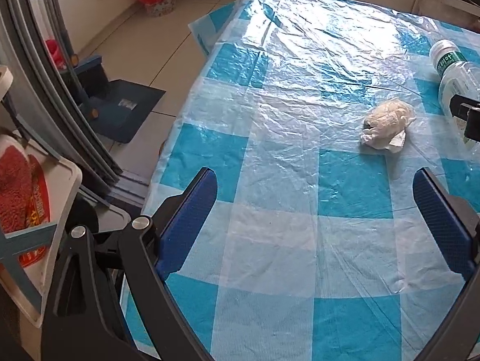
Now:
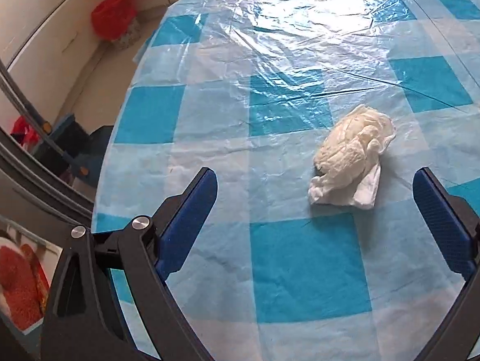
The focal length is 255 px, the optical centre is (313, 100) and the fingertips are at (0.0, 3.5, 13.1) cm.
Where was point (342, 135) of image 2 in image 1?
[386, 109]
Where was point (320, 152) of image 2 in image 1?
[370, 116]
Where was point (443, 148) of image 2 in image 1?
[440, 138]
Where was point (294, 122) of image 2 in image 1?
[352, 97]
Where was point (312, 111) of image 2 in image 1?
[363, 94]
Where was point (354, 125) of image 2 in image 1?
[392, 105]
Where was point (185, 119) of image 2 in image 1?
[271, 76]
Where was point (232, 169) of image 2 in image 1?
[309, 115]
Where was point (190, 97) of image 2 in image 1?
[275, 63]
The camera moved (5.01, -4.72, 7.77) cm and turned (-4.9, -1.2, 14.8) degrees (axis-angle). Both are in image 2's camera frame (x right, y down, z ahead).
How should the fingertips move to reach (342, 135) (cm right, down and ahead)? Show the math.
In image 1: (386, 109)
Lens distortion: small
With the camera's turn undone = (386, 109) rotated by (4.9, 1.2, -14.8) degrees = (389, 68)
Disparity in y = 68 - 135 = -67 px
Pixels from centre = 68 - 100 = -32 px
Depth = (focal length * move down - pixels from centre * move ahead) / disparity = (255 * (-4.72) - (-32) * 7.77) / (-67) = (-1203.6 - (-248.64)) / (-67) = -954.96 / (-67) = 14.3 cm
Right of the camera = (x - centre x) * depth / focal length = (342 - 313) * 14.3 / 255 = 1.6 cm
Down from the camera = (y - centre y) * depth / focal length = (135 - 100) * 14.3 / 255 = 2.0 cm
From the fingertips = (right, down, depth) - fingertips = (1.6, 2.0, 14.3) - (0.0, 3.5, 13.1) = (1.6, -1.5, 1.2) cm
If I closed now, would that point be between the fingertips? maybe
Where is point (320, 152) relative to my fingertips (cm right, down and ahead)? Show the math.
In image 1: (370, 116)
Lens distortion: small
With the camera's turn undone = (370, 116) rotated by (4.9, 1.2, -14.8) degrees = (375, 79)
Disparity in y = 79 - 152 = -73 px
Pixels from centre = 79 - 100 = -21 px
Depth = (focal length * move down - pixels from centre * move ahead) / disparity = (255 * (-4.72) - (-21) * 7.77) / (-73) = (-1203.6 - (-163.17)) / (-73) = -1040.43 / (-73) = 14.3 cm
Right of the camera = (x - centre x) * depth / focal length = (320 - 313) * 14.3 / 255 = 0.4 cm
Down from the camera = (y - centre y) * depth / focal length = (152 - 100) * 14.3 / 255 = 2.9 cm
From the fingertips = (right, down, depth) - fingertips = (0.4, 2.9, 14.3) - (0.0, 3.5, 13.1) = (0.4, -0.6, 1.2) cm
If I closed now, would that point be between the fingertips? maybe
